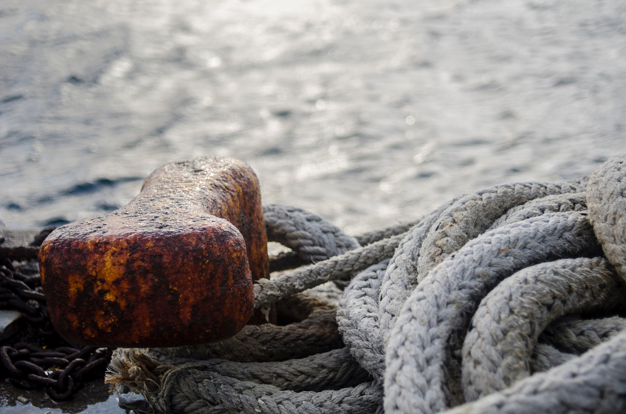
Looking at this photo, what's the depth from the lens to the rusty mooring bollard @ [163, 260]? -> 113.6 cm
